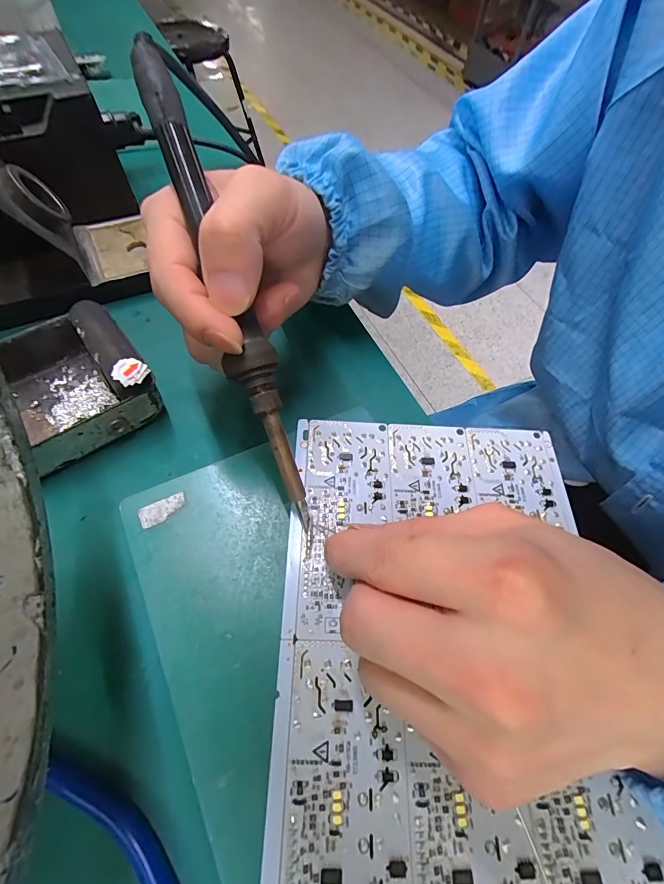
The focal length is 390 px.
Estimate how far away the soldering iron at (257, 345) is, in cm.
16.2
